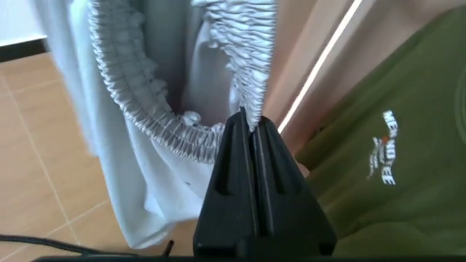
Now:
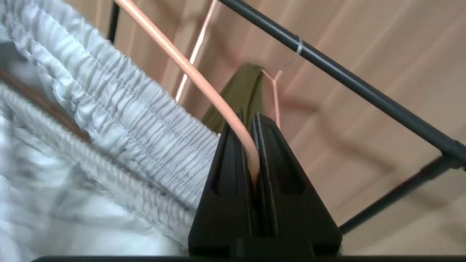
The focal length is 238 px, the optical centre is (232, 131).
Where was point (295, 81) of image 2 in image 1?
out of view
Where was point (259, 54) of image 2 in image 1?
out of view
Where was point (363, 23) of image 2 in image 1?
out of view
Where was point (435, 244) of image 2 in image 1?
out of view
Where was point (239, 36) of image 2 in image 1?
out of view
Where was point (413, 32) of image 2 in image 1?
out of view
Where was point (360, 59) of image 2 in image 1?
out of view
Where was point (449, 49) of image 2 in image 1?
out of view
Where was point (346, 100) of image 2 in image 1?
out of view
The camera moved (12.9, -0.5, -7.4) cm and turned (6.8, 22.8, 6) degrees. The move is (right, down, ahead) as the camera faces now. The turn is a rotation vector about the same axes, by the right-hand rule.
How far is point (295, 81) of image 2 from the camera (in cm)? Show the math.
In image 1: out of view, so can't triangulate
Depth ≈ 59.2 cm
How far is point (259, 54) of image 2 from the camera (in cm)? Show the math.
In image 1: out of view, so can't triangulate
Depth ≈ 59.7 cm
